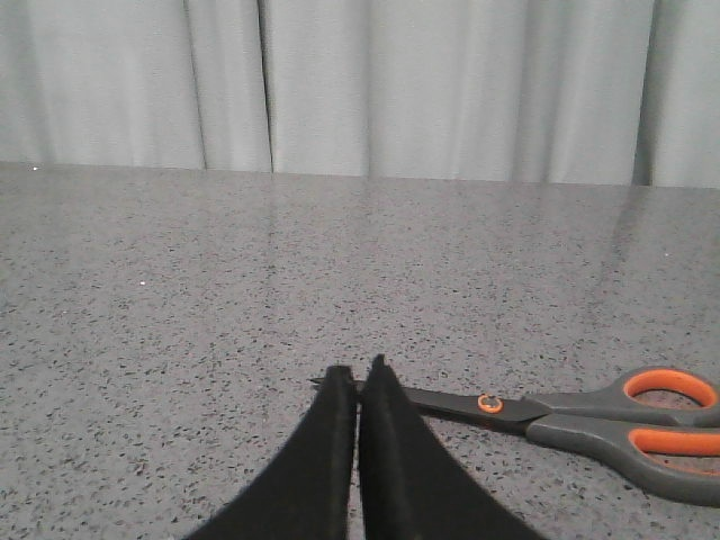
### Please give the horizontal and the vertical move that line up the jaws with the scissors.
right by 0.103 m, then down by 0.079 m

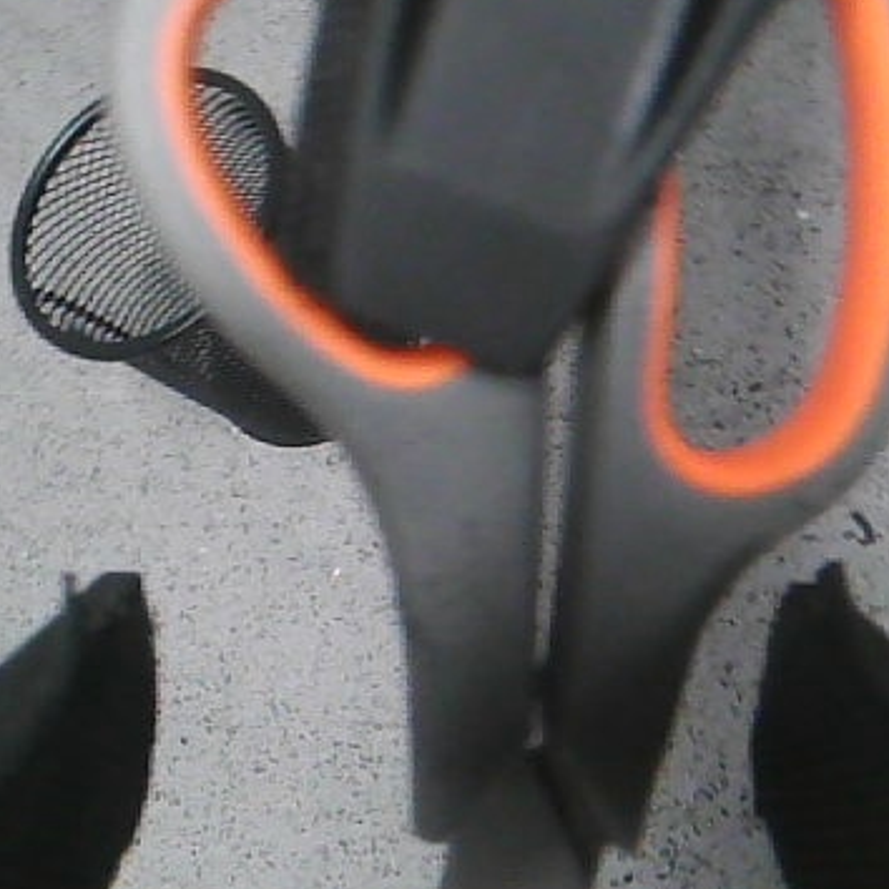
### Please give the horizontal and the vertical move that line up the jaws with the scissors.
right by 0.008 m, then down by 0.011 m

